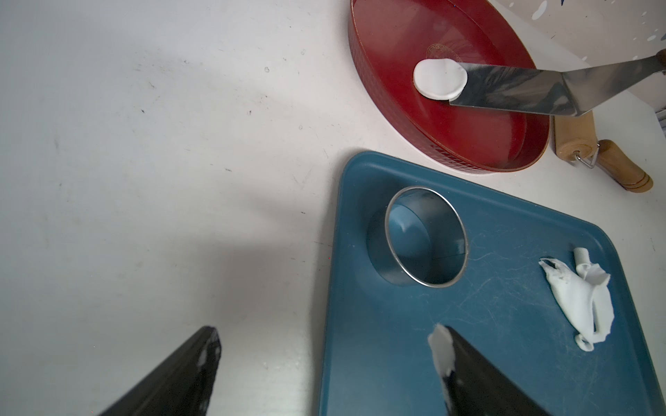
how much to nudge the hand left or right for the metal spatula at pixel x=511, y=90
Options: right 215 millimetres | left 215 millimetres
Answer:
right 215 millimetres
is the gripper right of the red plate at pixel x=486, y=144
Options: No | Yes
Answer:
No
camera image wise should i go up or down to be aiming at the wooden rolling pin at pixel x=576, y=140
Options: up | down
Answer:
up
Say how the jaws should travel, in their own frame, to arrive at the blue tray at pixel x=396, y=343.
Options: left 50 millimetres, down 79 millimetres, forward 49 millimetres | left 50 millimetres, up 79 millimetres, forward 49 millimetres | right 50 millimetres, up 79 millimetres, forward 49 millimetres | right 50 millimetres, down 79 millimetres, forward 49 millimetres
Answer:
right 50 millimetres, down 79 millimetres, forward 49 millimetres
What side-to-side motion aligns the claw with the round white dumpling wrapper at pixel x=440, y=79?
Options: left 136 millimetres | right 136 millimetres
Answer:
right 136 millimetres
So how far away from us is the red plate at pixel x=486, y=144 in this picture?
Options: 138 millimetres | 286 millimetres
Answer:
286 millimetres
